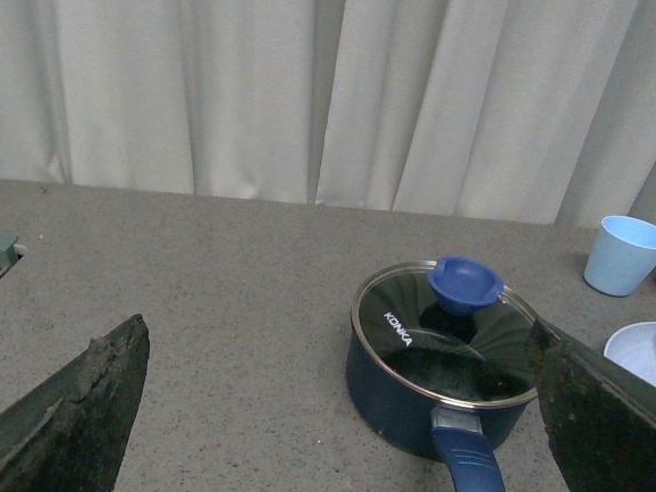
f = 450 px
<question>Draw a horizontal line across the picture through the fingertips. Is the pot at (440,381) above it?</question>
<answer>No.</answer>
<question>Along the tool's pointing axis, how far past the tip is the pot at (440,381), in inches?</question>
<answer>About 6.4 inches along the axis.</answer>
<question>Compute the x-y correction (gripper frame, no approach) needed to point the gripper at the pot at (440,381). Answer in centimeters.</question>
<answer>Move 10.0 centimeters right and 18.5 centimeters down.</answer>
